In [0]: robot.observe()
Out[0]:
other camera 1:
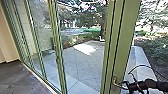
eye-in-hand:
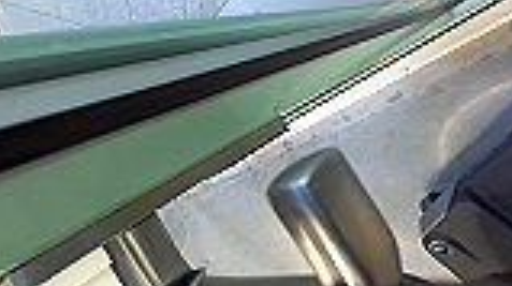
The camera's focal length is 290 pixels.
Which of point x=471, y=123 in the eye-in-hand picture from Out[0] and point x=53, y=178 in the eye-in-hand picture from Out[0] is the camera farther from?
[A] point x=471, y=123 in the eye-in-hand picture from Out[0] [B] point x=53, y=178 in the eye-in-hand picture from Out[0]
A
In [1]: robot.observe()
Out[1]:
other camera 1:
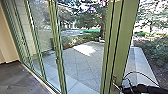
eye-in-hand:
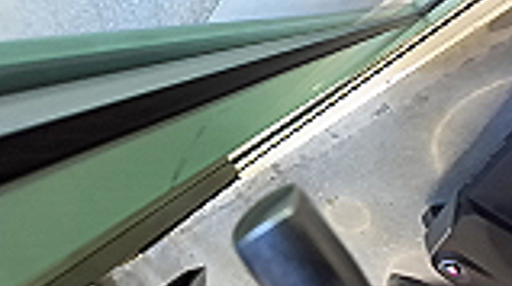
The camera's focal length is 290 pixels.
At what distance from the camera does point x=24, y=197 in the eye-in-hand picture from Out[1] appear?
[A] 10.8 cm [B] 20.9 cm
A
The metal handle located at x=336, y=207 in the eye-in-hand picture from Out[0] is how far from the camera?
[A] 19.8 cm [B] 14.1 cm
B
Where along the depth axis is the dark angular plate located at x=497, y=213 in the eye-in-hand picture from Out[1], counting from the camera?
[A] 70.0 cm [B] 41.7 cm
A
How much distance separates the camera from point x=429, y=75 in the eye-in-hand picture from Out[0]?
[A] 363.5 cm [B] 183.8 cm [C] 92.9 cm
C
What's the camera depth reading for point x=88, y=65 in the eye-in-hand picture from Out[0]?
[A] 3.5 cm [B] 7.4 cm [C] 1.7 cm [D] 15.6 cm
D
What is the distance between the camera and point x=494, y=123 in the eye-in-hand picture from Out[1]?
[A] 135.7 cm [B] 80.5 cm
B
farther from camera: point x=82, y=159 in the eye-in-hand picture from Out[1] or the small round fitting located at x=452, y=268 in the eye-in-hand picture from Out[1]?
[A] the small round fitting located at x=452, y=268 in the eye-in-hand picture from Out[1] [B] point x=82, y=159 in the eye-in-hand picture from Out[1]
A
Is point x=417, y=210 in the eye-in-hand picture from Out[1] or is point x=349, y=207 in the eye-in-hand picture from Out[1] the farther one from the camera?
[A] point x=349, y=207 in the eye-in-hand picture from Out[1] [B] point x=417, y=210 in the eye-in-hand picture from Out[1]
A
